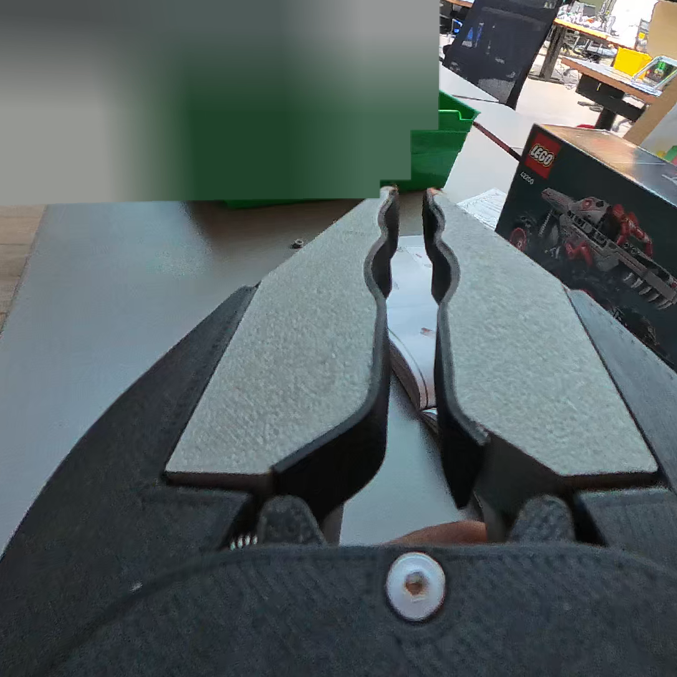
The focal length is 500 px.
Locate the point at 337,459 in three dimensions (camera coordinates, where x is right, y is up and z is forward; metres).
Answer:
(0.001, -0.015, 0.074)

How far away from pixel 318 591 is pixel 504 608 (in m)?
0.018

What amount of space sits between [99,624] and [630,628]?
0.050m

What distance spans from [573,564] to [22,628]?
55 millimetres

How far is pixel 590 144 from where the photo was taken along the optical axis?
349 millimetres

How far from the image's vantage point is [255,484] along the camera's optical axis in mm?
70

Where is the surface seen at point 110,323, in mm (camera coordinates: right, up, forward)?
(-137, 15, 339)

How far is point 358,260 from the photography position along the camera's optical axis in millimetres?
103

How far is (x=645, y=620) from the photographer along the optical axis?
0.163 ft

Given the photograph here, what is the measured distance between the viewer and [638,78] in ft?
6.369

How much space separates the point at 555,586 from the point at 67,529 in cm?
5.5

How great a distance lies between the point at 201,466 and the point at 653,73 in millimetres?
2599

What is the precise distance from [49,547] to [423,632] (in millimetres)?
43

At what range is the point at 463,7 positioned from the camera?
10.050ft

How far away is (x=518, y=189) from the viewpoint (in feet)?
1.308

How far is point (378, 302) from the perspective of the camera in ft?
0.304

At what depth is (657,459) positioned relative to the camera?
0.213 feet

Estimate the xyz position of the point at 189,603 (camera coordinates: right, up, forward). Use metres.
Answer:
(-0.013, -0.024, 0.057)
